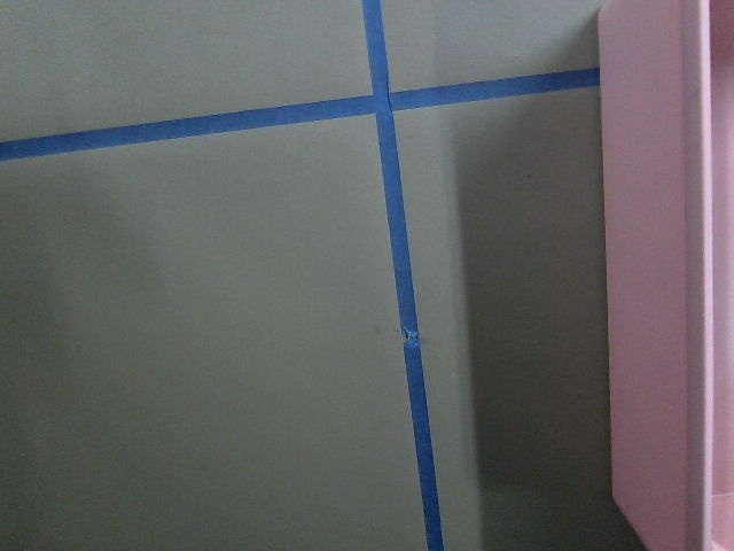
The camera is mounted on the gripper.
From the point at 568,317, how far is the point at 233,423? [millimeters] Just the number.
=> 211
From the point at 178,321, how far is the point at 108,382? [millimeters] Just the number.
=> 57
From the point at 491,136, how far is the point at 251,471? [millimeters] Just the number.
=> 245
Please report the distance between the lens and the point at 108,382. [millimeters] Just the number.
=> 316
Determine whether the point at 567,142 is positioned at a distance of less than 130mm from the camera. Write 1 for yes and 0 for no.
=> 0
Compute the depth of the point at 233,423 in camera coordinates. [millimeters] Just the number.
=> 322
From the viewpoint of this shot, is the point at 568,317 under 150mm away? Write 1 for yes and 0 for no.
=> 0
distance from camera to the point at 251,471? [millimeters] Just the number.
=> 327
